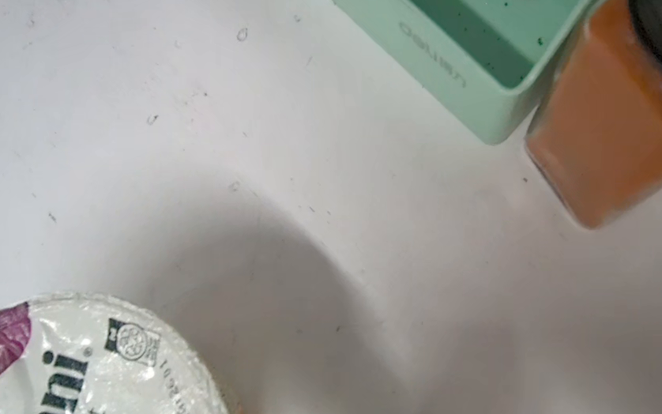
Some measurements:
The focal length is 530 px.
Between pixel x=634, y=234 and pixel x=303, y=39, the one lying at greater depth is pixel x=303, y=39.
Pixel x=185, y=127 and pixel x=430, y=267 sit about 10.8 cm from each other.
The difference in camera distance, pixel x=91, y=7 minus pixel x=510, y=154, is 4.1 cm.
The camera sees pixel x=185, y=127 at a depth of 21.7 cm.
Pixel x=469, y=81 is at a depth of 17.3 cm.
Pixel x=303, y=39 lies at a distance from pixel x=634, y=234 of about 14.4 cm.
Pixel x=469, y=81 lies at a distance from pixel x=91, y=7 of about 16.1 cm.
